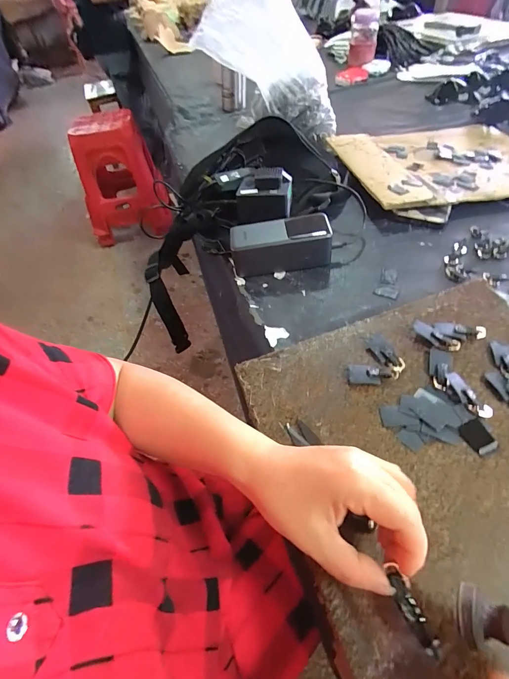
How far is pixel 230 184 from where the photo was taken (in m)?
0.554

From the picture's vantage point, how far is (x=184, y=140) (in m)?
0.836

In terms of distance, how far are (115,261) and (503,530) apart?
214.6 cm

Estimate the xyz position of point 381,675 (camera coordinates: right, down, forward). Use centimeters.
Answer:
(7.4, 19.6, 19.9)

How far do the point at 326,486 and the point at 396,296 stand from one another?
289 millimetres

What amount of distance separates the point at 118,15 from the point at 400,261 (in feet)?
8.435

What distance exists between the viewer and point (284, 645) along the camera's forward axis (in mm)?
295

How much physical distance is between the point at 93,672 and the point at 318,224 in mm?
452

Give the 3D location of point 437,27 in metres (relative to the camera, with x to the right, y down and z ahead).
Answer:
(0.713, -1.214, 1.332)

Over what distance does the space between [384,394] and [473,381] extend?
0.270 ft

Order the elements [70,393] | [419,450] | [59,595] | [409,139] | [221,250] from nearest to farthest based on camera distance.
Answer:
[59,595] → [70,393] → [419,450] → [221,250] → [409,139]

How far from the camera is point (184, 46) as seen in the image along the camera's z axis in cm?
148.6

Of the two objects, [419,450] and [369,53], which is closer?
[419,450]

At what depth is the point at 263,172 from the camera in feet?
1.732

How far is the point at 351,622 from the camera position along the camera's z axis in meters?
0.216

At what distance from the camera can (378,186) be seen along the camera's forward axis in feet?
1.700

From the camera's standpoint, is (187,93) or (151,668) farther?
(187,93)

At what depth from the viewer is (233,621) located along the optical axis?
29.7 cm

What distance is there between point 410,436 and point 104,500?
238 mm

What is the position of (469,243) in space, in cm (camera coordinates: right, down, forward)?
(28.9, -12.9, 46.0)

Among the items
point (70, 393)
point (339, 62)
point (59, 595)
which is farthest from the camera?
point (339, 62)

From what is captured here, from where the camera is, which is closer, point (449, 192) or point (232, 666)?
point (232, 666)

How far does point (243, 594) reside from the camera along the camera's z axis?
0.309 metres
